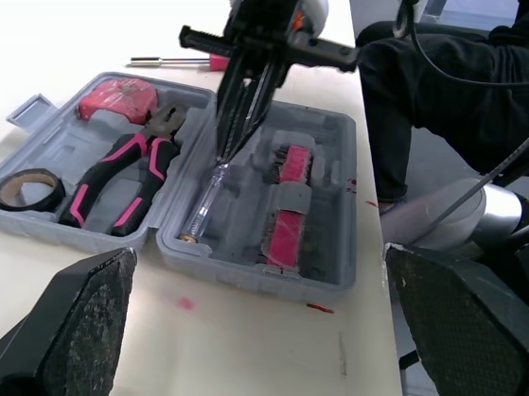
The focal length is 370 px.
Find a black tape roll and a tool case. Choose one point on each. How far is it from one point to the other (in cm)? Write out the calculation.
Black tape roll: at (10, 187), depth ~ 25.0 cm
Tool case: at (65, 143), depth ~ 29.6 cm
Difference across the image ~ 4.4 cm
Depth difference = 29.6 - 25.0 = 4.6 cm
Straight-line distance = sqrt(difference across the image**2 + depth difference**2) = sqrt(4.4**2 + 4.6**2) = 6.4 cm
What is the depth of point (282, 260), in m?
0.22
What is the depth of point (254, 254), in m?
0.23
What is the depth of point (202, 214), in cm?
24.7
